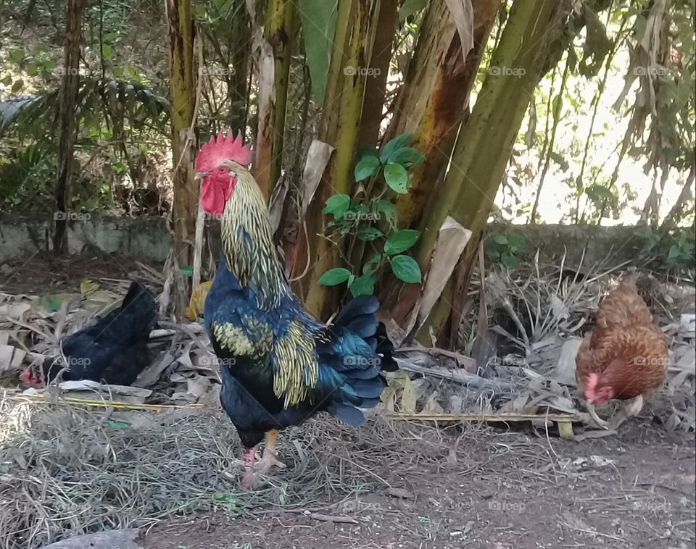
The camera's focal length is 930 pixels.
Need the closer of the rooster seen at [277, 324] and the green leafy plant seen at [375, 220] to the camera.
The rooster
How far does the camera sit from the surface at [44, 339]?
6.5 feet
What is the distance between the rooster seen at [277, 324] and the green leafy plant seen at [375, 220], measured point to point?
1.3 feet
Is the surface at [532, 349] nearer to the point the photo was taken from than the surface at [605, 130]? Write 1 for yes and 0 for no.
0
